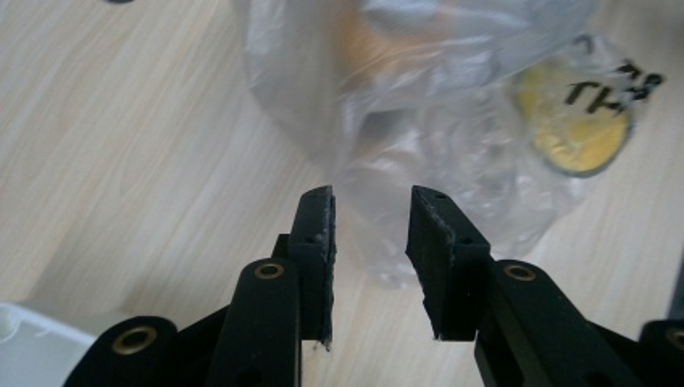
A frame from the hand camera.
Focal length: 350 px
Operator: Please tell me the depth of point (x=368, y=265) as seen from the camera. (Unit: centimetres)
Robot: 26.5 centimetres
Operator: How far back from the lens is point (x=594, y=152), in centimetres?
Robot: 27.6 centimetres
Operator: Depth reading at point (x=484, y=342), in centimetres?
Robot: 7.3 centimetres
